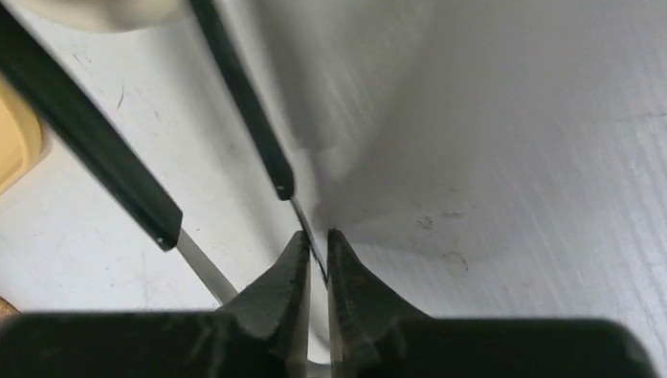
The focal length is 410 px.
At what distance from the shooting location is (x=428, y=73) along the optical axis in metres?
0.107

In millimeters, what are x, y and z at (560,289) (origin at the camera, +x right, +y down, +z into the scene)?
(67, 30, 123)

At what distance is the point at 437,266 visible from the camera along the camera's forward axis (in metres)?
0.140

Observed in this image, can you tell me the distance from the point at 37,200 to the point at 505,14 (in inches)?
11.23

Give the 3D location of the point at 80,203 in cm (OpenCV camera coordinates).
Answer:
(-14.6, 0.8, 23.3)

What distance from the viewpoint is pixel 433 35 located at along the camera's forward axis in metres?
0.102

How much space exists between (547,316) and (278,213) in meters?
0.098

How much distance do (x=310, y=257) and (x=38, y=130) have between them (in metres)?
0.175

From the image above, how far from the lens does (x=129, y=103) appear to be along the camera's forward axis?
167mm

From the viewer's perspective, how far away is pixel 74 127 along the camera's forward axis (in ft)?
0.307

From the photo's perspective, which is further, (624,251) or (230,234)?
(230,234)

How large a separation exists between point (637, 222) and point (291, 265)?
87 mm

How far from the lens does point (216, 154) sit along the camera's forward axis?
160 millimetres

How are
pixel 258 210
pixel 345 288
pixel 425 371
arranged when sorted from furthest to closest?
pixel 258 210, pixel 345 288, pixel 425 371

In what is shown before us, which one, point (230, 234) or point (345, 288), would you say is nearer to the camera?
point (345, 288)

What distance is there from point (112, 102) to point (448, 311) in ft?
0.521

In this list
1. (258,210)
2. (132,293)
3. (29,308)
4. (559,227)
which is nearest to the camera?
(559,227)

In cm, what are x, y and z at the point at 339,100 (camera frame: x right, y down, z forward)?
(0.2, -2.6, 12.3)

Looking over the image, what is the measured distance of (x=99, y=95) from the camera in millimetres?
173

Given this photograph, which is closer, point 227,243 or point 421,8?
point 421,8

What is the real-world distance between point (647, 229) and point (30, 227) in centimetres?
35.0

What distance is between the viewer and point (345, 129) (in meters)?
0.127

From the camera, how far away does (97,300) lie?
0.996 feet
